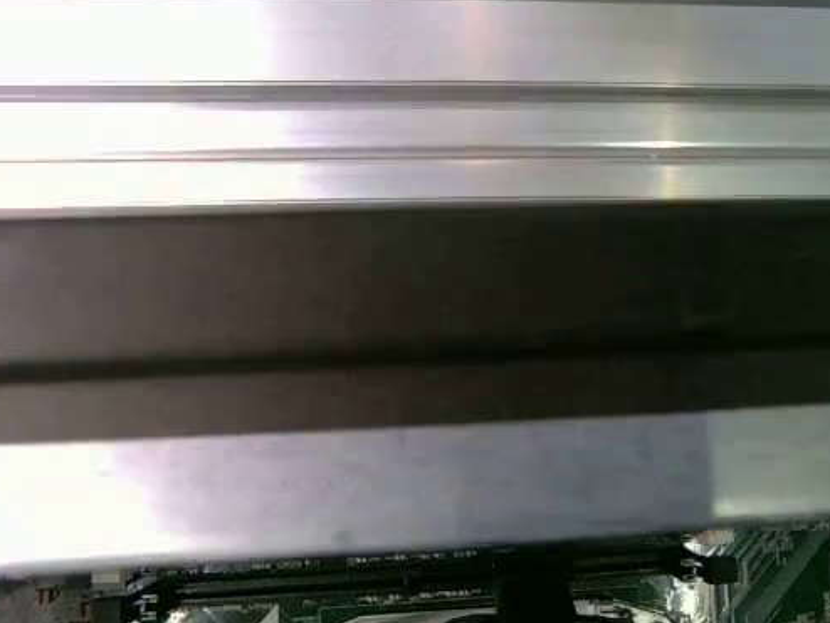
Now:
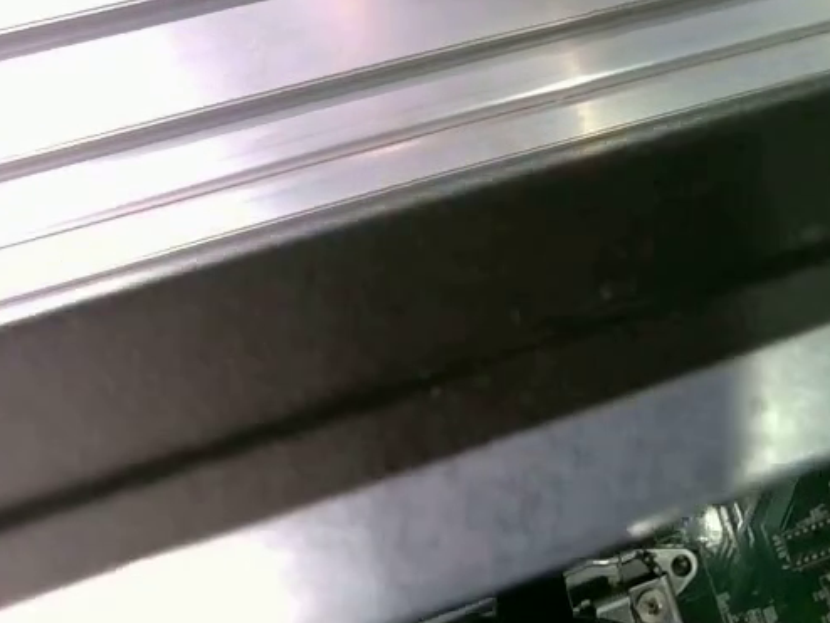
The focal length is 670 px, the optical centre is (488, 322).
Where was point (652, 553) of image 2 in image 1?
[632, 611]
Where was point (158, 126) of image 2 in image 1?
[279, 88]
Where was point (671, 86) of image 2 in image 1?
[764, 172]
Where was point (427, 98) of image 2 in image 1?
[531, 124]
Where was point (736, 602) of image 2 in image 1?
out of view
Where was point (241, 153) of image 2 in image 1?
[347, 131]
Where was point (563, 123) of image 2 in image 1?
[653, 180]
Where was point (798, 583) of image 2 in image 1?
out of view
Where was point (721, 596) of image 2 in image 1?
out of view
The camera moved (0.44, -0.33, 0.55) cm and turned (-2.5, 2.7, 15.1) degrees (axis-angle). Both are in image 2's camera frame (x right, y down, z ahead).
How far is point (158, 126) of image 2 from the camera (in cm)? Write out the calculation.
In image 1: (279, 88)
Lens distortion: small
Corrected for the turn = (279, 88) rotated by (2.5, -2.7, -15.1) degrees = (181, 120)
Disparity in x = 181 − 158 = 23 px
Pixels from centre = 181 − 488 = -307 px
Depth = (focal length × move right − pixels from centre × move ahead) ÷ disparity = (670 × 0.44 − (-307) × 0.55) ÷ 23 = (294.8 − (-168.85)) ÷ 23 = 463.65 ÷ 23 = 20.2 cm
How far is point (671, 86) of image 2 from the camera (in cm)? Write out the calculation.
In image 1: (764, 172)
Lens distortion: small
Corrected for the turn = (764, 172) rotated by (2.5, -2.7, -15.1) degrees = (680, 81)
Disparity in x = 680 − 671 = 9 px, too small to triangulate
Depth by eye ≈ 21.4 cm
